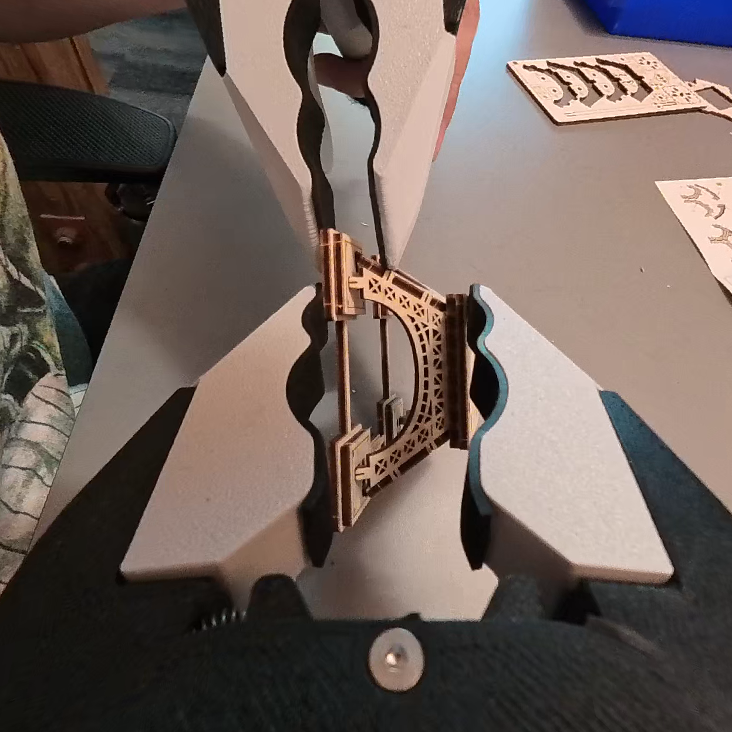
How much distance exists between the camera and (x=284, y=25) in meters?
0.13

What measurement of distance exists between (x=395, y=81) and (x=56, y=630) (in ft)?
0.43

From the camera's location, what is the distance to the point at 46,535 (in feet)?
0.23

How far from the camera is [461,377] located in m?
0.14

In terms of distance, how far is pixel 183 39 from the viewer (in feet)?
5.50

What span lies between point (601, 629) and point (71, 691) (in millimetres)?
60

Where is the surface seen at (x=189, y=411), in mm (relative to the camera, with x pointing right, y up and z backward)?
(-31, -8, -89)

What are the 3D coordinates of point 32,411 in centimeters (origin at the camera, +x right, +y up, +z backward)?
(-14.6, -1.8, -22.3)

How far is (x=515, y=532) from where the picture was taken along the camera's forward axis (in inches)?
2.68

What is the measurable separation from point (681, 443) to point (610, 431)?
0.19m

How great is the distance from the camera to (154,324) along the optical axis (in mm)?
236

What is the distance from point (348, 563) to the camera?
19.2 cm

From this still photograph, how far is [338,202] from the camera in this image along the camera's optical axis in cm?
28.9

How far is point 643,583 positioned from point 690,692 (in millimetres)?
15

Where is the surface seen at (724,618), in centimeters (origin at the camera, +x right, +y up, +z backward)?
(4.3, -3.0, -5.7)

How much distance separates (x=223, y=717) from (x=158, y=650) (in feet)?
0.03

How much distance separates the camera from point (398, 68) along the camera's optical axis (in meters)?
0.12
